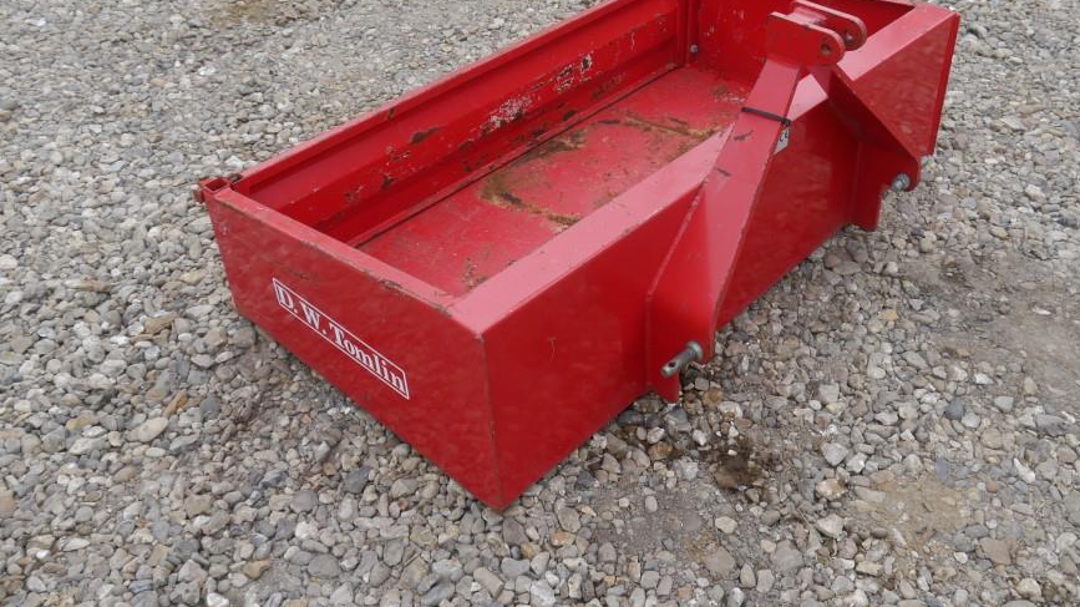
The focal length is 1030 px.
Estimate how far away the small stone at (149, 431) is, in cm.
187.6
